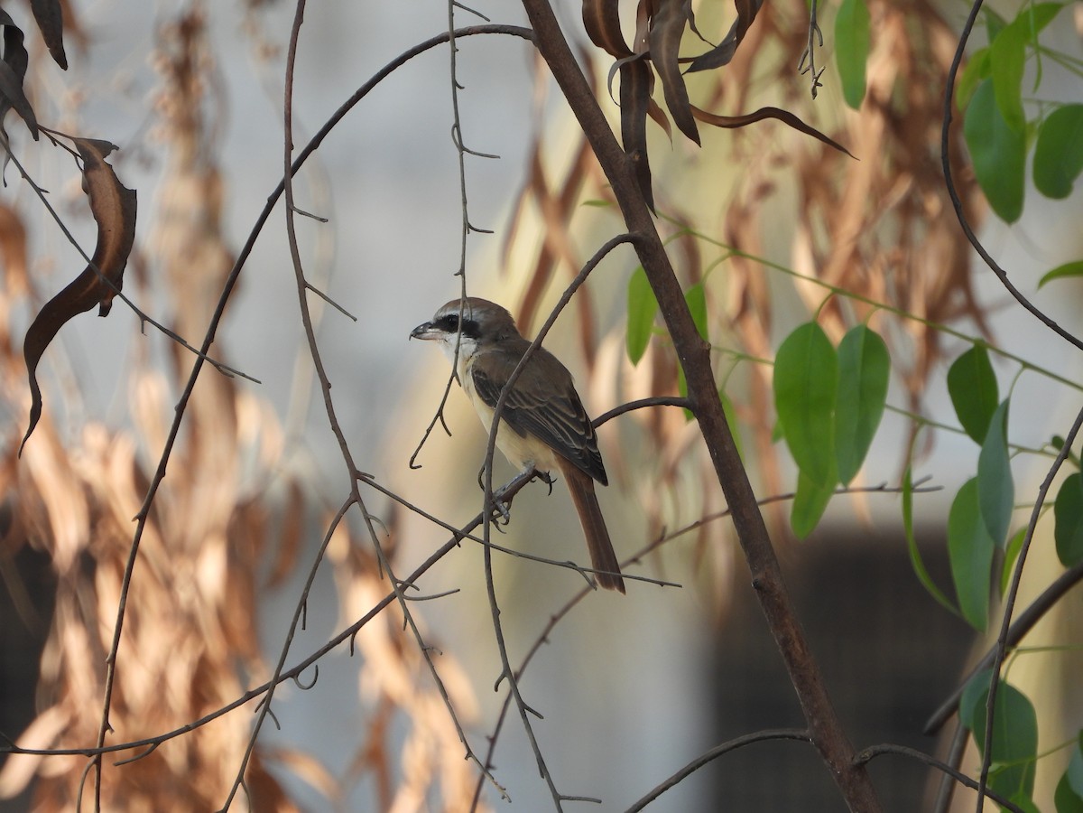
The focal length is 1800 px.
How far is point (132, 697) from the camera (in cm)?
161.7
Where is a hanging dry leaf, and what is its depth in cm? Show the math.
Pixel: (99, 266)
Edge pixels: (20, 453), (115, 147)
Size in the image = sqrt((115 - 20)**2 + (453 - 147)**2) = 320 px
Actual size ~ 16.5 cm
Depth = focal length * actual size / size in the image = 1800 * 16.5 / 320 = 92.8 cm
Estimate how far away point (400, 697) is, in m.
1.636
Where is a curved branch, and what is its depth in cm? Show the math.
Pixel: (212, 334)
Edge pixels: (98, 800), (439, 36)
Size in the image = sqrt((439 - 98)**2 + (800 - 36)**2) = 837 px
Actual size ~ 42.5 cm
Depth = focal length * actual size / size in the image = 1800 * 42.5 / 837 = 91.4 cm
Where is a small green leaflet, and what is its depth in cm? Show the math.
Pixel: (807, 400)
Edge pixels: (800, 326), (818, 484)
Size in the image = sqrt((818 - 800)**2 + (484 - 326)**2) = 159 px
Actual size ~ 10.0 cm
Depth = focal length * actual size / size in the image = 1800 * 10.0 / 159 = 113.2 cm
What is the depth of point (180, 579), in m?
1.649
